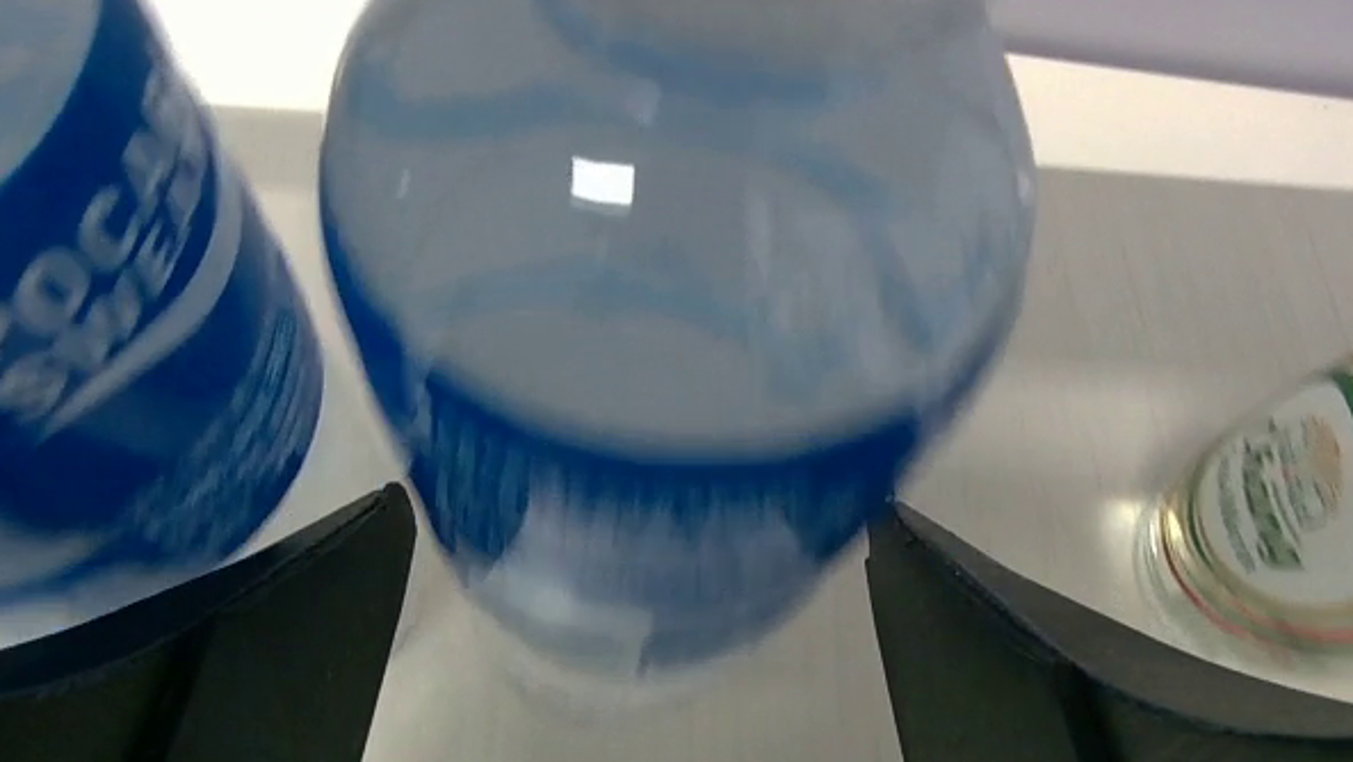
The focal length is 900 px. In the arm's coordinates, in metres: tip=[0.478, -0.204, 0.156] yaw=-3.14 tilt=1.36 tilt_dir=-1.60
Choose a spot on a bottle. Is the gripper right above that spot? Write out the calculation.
Bottle: at (678, 167)
Where the gripper would land: (605, 625)
Offset right in the image ≈ 0.016 m
Offset up in the image ≈ 0.142 m
Image right, in the arm's axes = (cos(yaw), sin(yaw)) = (cos(-3.14), sin(-3.14)) = (-1.000, -0.002)
Image up, in the arm's axes = (-sin(yaw), cos(yaw)) = (0.002, -1.000)
Move = offset right × image right + offset up × image up = 0.016 × (-1.000, -0.002) + 0.142 × (0.002, -1.000) = (-0.016, -0.142) m
Target = tip + move = (0.478, -0.204) + (-0.016, -0.142) = (0.462, -0.346) m
Distance to move = √((-0.016)² + (-0.142)²) = 0.143 m
Lined up (within 0.02 m)? 0.143 ≥ 0.02, so no
